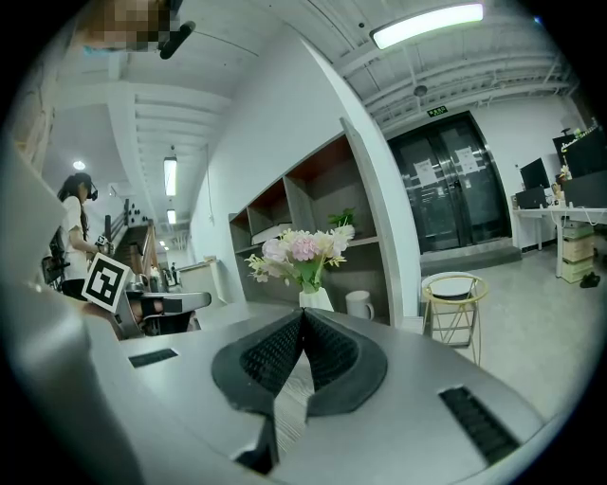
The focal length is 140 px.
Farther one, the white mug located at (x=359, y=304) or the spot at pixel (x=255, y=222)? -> the spot at pixel (x=255, y=222)
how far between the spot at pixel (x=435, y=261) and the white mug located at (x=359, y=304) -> 112.0 in
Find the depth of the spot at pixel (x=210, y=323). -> 24.5 in
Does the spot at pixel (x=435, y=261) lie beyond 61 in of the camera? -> yes
